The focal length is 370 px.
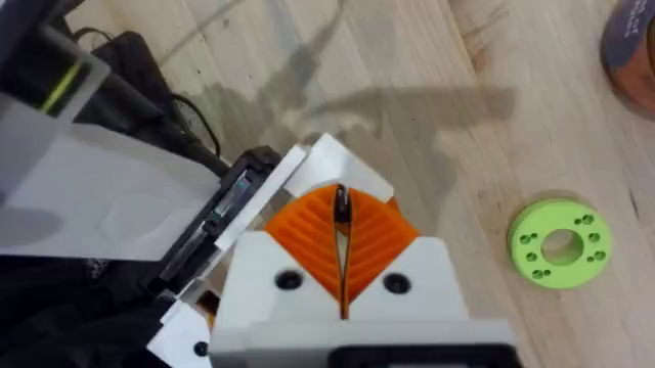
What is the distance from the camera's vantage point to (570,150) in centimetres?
32.7

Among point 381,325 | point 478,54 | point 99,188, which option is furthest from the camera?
point 478,54

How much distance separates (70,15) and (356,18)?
0.928 ft

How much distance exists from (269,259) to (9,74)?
84 mm

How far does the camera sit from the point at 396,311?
0.343 feet

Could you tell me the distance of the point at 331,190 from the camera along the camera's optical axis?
0.540 feet

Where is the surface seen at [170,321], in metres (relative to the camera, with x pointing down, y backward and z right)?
(0.084, -0.218, -0.094)

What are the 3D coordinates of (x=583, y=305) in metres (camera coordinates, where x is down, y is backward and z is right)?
(0.120, -0.353, 0.238)

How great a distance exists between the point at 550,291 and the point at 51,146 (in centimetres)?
39.7

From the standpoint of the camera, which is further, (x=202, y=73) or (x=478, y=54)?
(x=202, y=73)

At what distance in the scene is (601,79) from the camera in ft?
1.03

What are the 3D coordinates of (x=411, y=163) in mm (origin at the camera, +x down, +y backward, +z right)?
(-15, -349, 74)

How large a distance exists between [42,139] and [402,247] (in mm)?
118

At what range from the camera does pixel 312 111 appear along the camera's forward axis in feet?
1.16

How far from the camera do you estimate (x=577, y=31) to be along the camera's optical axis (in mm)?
309

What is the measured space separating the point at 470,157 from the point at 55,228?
1.011ft

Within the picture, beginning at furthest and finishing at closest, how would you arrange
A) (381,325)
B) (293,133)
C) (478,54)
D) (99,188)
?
1. (293,133)
2. (478,54)
3. (99,188)
4. (381,325)

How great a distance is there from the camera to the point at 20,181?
11.4 centimetres

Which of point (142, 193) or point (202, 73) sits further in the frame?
point (202, 73)

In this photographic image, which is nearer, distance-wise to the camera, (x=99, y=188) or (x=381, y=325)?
(x=381, y=325)

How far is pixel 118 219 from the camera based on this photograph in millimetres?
150

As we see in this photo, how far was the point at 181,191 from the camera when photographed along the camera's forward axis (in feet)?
0.56

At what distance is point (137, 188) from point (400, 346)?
0.383 feet
